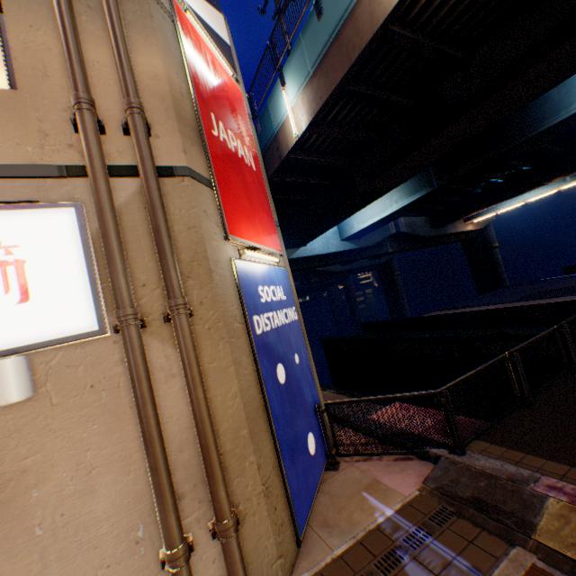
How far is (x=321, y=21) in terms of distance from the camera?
323 inches

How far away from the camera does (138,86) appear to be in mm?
3691

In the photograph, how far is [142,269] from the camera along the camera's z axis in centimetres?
362

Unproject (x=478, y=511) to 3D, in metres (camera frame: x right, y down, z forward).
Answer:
(2.70, 3.18, 4.09)

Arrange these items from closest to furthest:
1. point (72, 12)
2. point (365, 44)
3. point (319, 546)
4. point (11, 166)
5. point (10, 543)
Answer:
point (10, 543)
point (11, 166)
point (72, 12)
point (319, 546)
point (365, 44)

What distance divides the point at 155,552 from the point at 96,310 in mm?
2747

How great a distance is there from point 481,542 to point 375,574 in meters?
1.43

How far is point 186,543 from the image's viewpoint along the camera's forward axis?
3039mm

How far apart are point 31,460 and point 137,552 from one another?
4.89 ft

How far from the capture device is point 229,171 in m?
5.34

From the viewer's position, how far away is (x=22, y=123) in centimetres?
335

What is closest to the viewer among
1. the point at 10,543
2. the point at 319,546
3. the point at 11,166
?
the point at 10,543

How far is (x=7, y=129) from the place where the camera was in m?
3.28

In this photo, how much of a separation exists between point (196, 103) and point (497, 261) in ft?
126

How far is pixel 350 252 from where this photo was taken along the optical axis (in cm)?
2500

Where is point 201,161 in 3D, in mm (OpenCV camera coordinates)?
(-1366, -1990, 4531)

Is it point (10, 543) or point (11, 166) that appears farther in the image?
point (11, 166)

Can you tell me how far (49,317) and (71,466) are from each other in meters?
1.57

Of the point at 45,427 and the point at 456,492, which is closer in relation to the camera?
the point at 45,427

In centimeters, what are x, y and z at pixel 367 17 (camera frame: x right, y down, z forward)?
(191, -650, 692)

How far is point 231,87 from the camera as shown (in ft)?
22.0

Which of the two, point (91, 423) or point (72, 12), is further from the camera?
point (72, 12)

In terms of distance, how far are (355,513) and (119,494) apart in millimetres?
3632
